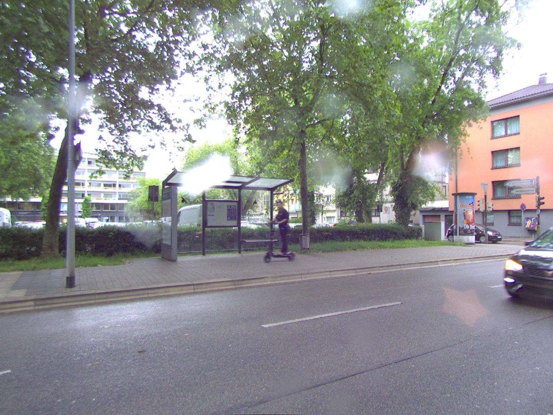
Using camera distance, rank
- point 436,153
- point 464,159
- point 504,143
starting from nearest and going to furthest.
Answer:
1. point 436,153
2. point 504,143
3. point 464,159

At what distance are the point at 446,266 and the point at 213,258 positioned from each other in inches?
296

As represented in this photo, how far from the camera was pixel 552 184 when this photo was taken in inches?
1144

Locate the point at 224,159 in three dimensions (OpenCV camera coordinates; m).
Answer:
(-6.20, -5.48, 40.53)

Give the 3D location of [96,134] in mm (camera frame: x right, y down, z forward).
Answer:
(-8090, -3141, 15165)

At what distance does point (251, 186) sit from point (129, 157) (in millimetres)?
6365

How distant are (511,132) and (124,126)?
32977 mm

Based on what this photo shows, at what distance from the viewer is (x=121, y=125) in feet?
45.6

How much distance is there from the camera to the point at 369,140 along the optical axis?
17178mm

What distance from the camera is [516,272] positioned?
6.51 meters

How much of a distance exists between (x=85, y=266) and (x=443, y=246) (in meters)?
14.9

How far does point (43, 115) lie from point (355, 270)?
802 inches

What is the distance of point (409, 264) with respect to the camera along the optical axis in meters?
11.6

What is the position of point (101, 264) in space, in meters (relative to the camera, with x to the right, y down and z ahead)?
(-4.92, 1.54, 9.41)

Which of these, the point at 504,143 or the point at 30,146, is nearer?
the point at 504,143

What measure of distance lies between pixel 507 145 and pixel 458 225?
590 inches

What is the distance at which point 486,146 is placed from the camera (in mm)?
33293

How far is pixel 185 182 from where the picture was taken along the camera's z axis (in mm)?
12427

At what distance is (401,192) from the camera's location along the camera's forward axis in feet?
70.4

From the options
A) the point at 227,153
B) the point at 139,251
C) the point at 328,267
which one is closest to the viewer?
the point at 328,267

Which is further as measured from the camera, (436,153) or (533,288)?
(436,153)

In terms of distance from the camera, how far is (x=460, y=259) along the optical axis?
13071 millimetres

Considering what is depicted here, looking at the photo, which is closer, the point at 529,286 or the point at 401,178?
the point at 529,286
